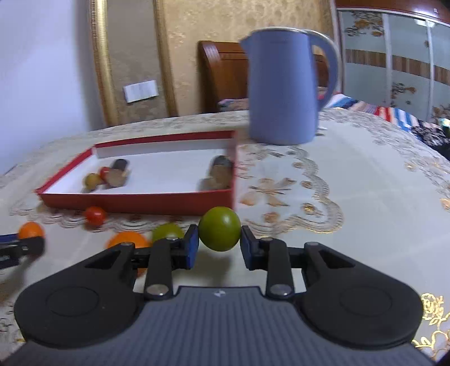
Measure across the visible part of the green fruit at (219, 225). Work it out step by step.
Real span ≈ 3.0 cm
Endpoints: (219, 206), (219, 251)
Apparent span = 251 − 206 = 45 px
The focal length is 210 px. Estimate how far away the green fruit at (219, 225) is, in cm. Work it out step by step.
Distance = focal length × real span / apparent span = 210 × 3.0 / 45 = 14.0 cm
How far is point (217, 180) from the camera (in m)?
0.267
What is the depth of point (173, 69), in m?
1.096
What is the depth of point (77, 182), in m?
0.338
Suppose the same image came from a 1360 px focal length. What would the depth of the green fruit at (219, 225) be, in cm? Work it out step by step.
Distance = focal length × real span / apparent span = 1360 × 3.0 / 45 = 90.7 cm
